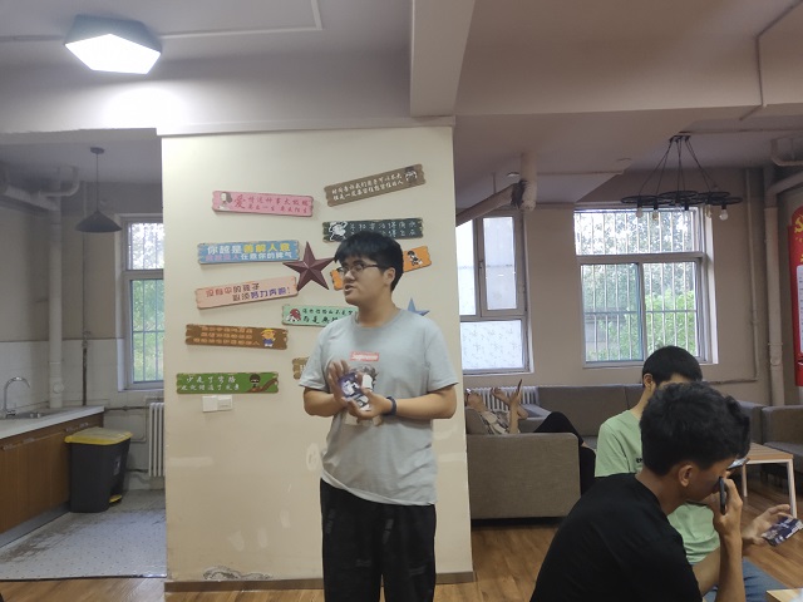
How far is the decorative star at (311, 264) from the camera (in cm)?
355.7
